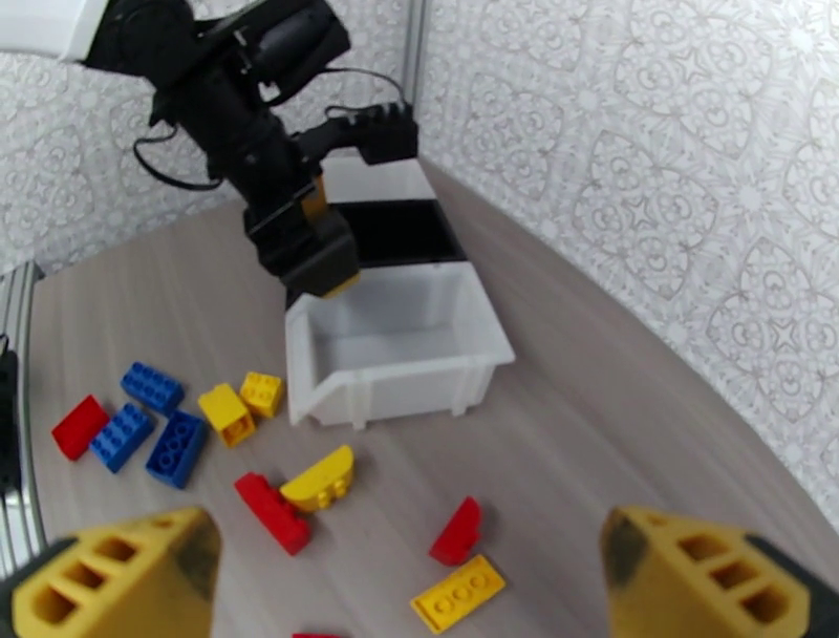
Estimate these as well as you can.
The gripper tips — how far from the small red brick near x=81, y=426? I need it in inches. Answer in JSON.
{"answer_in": 14.9}
